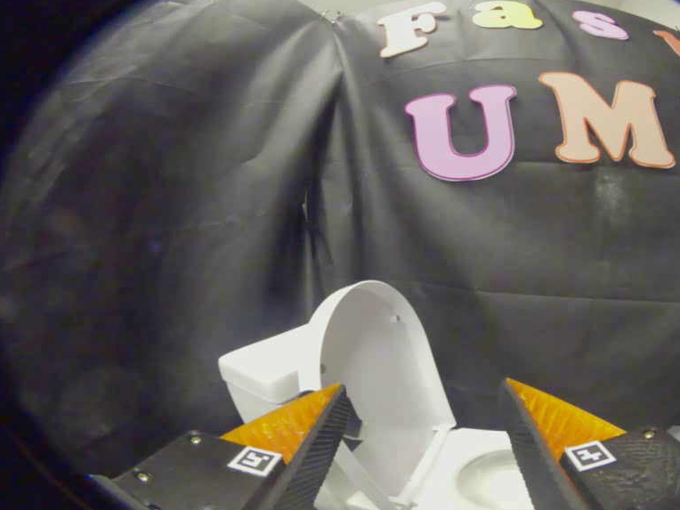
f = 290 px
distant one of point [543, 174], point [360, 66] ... Point [360, 66].
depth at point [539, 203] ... 615 millimeters.
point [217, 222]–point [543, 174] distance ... 834 millimeters.
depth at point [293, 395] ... 316 millimeters.
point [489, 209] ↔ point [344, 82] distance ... 771 millimeters.
